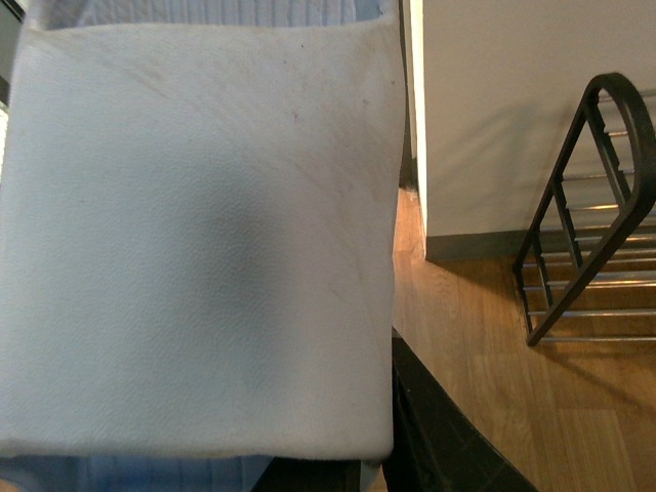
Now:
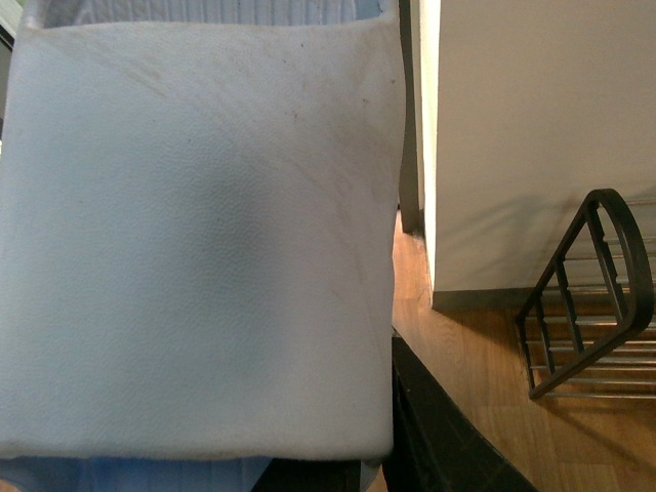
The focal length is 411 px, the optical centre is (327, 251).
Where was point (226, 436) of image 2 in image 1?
moved
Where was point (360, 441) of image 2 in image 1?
on the gripper
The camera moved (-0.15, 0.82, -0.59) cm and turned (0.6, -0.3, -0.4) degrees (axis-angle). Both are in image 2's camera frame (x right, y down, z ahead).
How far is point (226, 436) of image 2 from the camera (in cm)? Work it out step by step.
In image 1: it moved, so can't triangulate
Depth by eye ≈ 6.1 cm
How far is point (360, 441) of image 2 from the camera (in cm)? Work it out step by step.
In image 1: it moves with the camera, so can't triangulate
Depth by eye ≈ 6.2 cm
